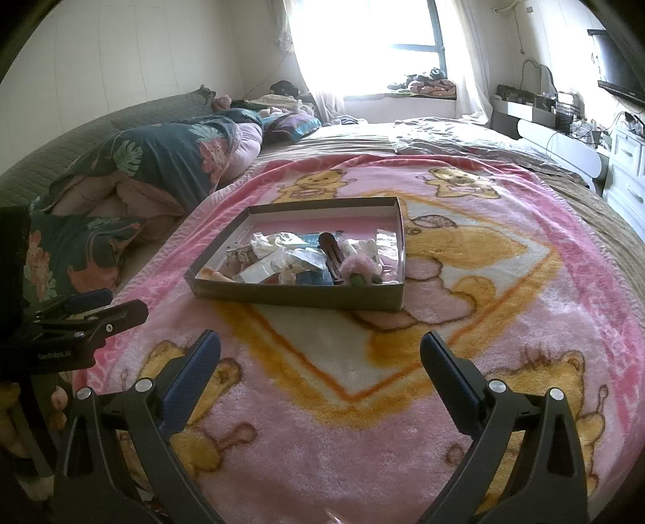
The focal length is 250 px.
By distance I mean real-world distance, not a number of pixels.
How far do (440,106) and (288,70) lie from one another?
176.9 cm

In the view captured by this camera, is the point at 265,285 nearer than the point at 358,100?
Yes

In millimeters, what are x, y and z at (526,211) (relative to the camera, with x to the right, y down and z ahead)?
(429, -111, 373)

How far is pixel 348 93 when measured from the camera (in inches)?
93.23

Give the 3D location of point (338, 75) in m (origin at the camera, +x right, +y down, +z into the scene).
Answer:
(0.214, -2.155, 2.216)

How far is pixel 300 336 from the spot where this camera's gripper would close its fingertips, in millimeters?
136

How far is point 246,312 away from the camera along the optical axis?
300mm

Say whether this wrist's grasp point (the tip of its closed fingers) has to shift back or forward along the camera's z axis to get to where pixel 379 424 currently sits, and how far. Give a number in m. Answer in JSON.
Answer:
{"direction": "forward", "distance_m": 0.036}

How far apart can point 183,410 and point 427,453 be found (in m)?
0.175

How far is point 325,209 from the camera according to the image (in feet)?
1.489

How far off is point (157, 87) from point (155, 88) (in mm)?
20

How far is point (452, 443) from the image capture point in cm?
13.6

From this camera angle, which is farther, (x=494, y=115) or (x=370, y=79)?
(x=370, y=79)

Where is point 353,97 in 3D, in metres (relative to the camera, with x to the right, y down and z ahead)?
(0.381, -1.895, 2.318)

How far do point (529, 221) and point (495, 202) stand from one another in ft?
0.298

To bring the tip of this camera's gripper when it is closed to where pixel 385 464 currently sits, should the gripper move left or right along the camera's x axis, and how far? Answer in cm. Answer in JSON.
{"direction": "right", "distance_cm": 4.8}

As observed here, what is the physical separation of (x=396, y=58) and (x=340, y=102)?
3.137ft

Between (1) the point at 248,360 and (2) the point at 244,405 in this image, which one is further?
(1) the point at 248,360

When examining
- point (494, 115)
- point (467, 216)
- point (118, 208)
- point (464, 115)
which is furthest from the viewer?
point (464, 115)

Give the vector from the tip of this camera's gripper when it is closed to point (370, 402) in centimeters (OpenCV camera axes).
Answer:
(4.1, 8.0, 5.4)

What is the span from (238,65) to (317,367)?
3.317 metres

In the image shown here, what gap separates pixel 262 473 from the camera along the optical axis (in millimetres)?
142

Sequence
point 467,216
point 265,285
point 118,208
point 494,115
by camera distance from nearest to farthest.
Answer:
point 265,285 < point 467,216 < point 118,208 < point 494,115

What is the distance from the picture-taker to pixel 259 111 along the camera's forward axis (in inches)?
67.47

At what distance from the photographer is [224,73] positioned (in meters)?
1.963

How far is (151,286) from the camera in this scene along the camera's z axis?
0.387m

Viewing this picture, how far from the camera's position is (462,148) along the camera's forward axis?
71.5 cm
